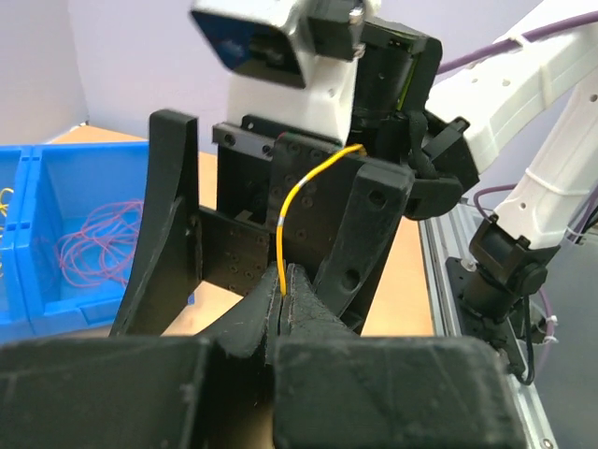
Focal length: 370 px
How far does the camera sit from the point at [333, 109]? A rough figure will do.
15 cm
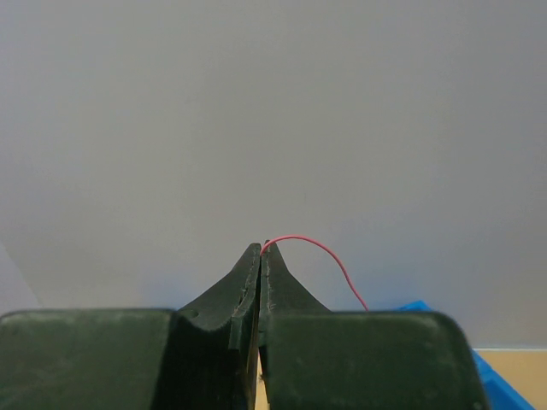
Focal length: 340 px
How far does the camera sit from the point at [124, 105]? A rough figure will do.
51 cm
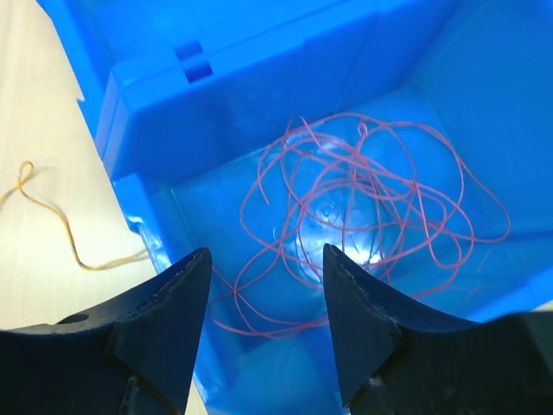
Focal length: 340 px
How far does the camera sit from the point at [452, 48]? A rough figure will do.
21 cm
